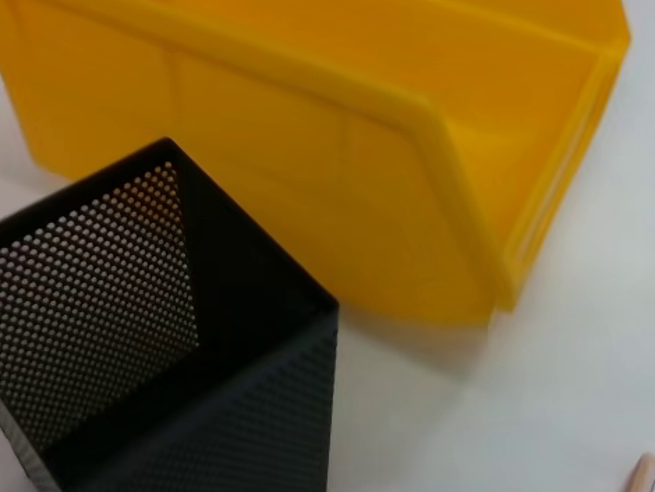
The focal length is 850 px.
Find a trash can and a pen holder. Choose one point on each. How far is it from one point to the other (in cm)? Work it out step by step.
Trash can: pixel (280, 87), depth ≈ 24.8 cm
Pen holder: pixel (141, 365), depth ≈ 28.4 cm
Offset across the image ≈ 9.9 cm
Depth offset = 28.4 - 24.8 = 3.6 cm
Total distance = √(offset across the image² + depth offset²) = √(9.9² + 3.6²) = 10.5 cm
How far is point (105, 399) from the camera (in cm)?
28.3
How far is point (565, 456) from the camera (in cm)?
28.8
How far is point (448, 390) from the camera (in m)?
0.304
